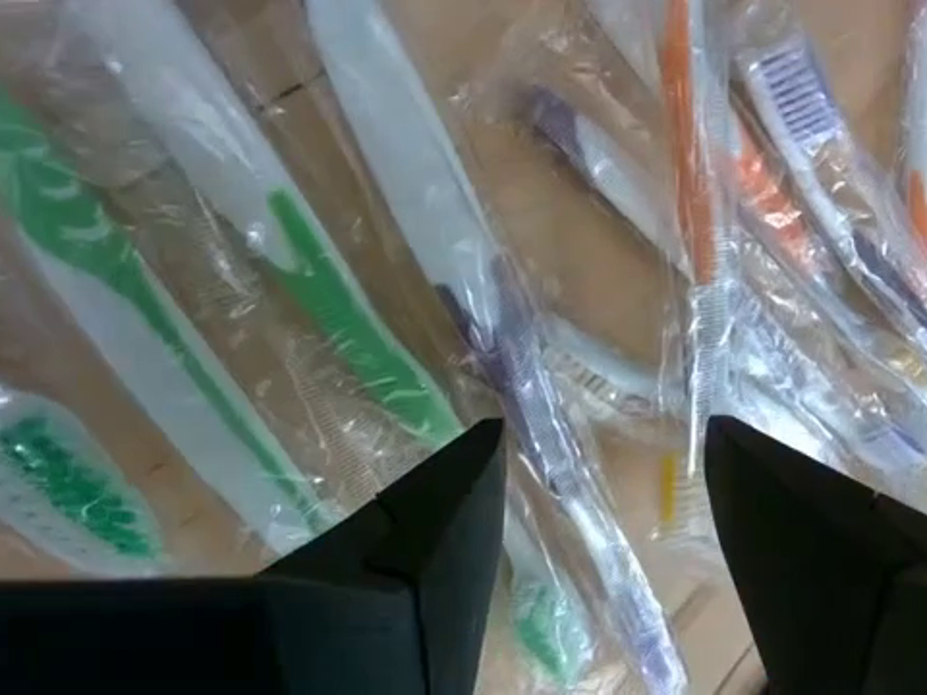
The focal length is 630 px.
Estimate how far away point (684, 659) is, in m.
0.192
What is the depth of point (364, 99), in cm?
9.9
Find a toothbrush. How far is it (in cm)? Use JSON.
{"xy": [149, 344], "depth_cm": 9.4}
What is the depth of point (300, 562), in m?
0.061
